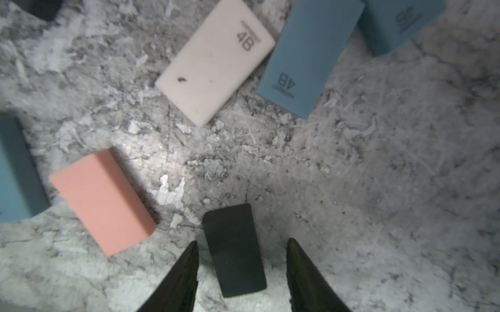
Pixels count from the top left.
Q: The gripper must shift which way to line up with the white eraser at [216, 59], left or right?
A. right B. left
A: B
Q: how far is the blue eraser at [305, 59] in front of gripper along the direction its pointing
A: 1.7 cm
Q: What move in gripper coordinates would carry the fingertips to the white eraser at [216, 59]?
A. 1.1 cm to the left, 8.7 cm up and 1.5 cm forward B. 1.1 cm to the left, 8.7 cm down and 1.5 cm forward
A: A
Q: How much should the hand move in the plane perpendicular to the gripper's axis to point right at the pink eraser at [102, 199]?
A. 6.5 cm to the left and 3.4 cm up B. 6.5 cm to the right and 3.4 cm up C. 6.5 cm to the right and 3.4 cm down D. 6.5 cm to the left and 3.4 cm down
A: A
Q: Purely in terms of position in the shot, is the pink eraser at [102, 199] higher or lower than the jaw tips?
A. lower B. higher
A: B
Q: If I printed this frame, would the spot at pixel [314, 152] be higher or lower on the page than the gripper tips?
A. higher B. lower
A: A
